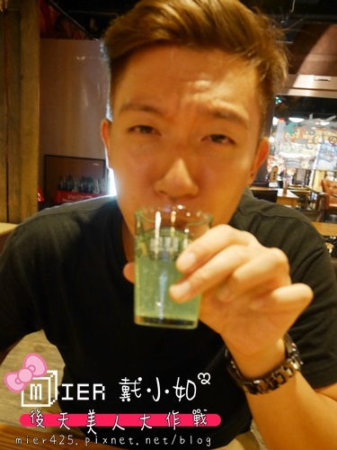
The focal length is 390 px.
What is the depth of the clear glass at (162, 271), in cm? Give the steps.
Endpoints: (175, 205), (167, 328)
Physical size ≈ 9.9 cm
Size in the image = √((175 − 167)² + (328 − 205)²) = 123 px
Depth = focal length × physical size ÷ size in the image = 390 × 9.9 ÷ 123 = 31.4 cm
